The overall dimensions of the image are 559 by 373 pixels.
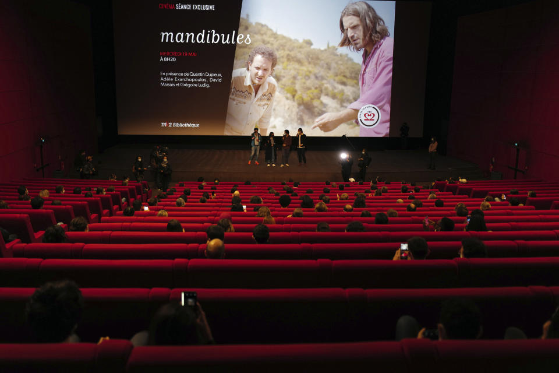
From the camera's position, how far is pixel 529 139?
13.8 m

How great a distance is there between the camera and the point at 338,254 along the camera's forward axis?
12.4 feet

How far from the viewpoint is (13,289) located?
100 inches

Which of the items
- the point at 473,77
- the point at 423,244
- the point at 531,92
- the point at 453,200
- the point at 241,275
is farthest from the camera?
the point at 473,77

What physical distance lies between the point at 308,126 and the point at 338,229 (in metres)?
13.7

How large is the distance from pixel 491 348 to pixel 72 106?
633 inches

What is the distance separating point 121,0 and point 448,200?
580 inches

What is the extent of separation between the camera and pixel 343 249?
12.5ft

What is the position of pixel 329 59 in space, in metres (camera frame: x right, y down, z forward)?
(2.04, -5.12, 18.28)

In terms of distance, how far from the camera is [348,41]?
18.2 meters

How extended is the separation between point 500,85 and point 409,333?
597 inches

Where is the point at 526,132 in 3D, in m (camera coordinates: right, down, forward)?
(7.62, -1.68, 13.98)

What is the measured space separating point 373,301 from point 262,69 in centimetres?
1661

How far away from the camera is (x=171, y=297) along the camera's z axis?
2537 millimetres

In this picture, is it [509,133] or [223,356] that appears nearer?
[223,356]

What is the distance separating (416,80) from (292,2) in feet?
19.9

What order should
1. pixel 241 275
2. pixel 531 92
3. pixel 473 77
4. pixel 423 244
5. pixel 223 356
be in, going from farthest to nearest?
pixel 473 77 → pixel 531 92 → pixel 423 244 → pixel 241 275 → pixel 223 356

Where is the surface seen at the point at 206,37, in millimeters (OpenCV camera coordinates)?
(-2882, -5868, 17844)

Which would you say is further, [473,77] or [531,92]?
[473,77]

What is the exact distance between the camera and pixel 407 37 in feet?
61.0

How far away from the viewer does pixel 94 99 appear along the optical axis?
17.5 metres

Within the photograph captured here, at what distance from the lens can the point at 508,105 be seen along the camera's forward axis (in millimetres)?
14938

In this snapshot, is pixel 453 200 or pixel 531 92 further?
pixel 531 92
